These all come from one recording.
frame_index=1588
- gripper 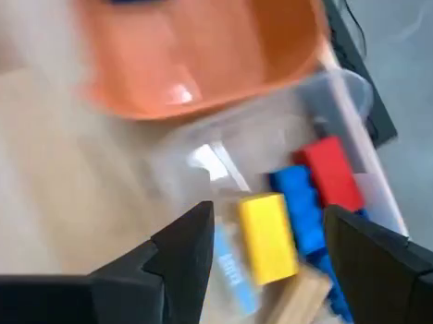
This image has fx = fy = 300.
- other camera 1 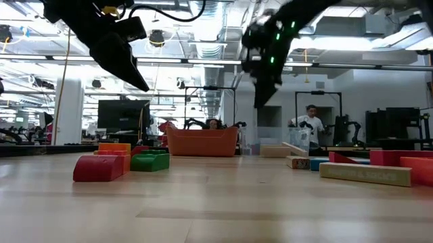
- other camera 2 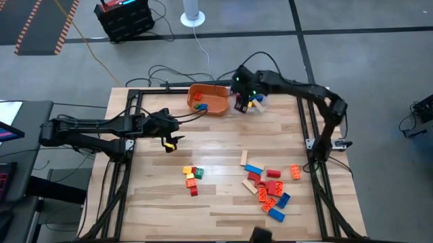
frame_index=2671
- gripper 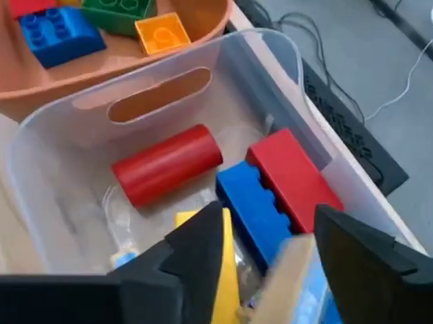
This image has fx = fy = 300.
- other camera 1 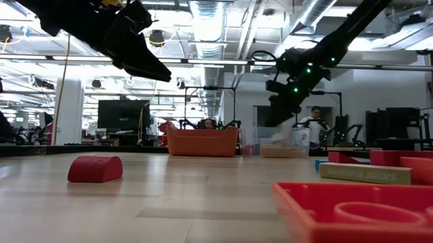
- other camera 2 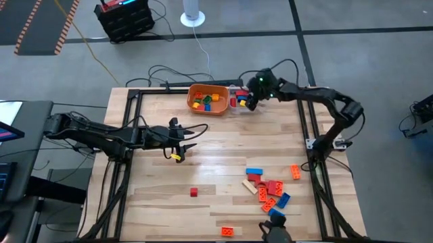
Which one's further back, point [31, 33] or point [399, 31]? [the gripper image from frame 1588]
point [399, 31]

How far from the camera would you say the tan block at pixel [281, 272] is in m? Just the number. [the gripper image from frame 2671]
0.131

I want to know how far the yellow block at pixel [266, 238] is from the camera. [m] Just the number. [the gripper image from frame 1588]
0.206

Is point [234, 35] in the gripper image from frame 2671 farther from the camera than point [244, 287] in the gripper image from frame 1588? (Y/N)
N.

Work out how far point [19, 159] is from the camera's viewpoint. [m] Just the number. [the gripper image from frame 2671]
0.209

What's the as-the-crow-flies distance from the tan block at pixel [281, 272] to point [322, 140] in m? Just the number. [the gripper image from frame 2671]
0.074

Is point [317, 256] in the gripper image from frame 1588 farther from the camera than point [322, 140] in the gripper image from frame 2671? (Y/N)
Y.

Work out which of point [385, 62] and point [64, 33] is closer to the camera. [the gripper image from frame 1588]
point [64, 33]

